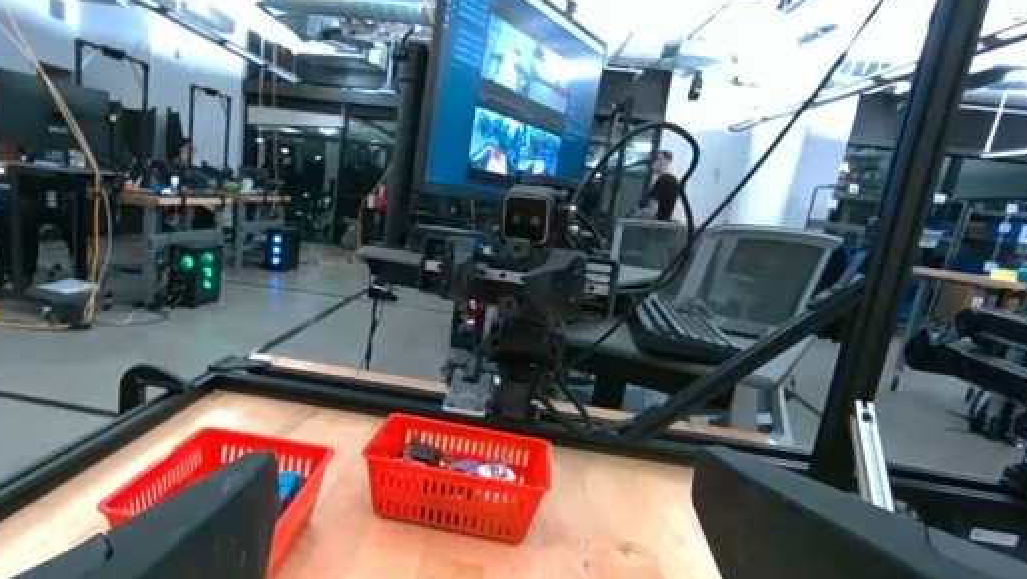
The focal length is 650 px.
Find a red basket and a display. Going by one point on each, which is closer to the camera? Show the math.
Red basket: pixel (447, 500), depth ≈ 52.1 cm
Display: pixel (513, 52), depth ≈ 122.1 cm
Compare the depths: 52.1 < 122.1
Closer: red basket
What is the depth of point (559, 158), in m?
1.443
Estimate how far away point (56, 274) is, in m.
4.393
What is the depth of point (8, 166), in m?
3.889
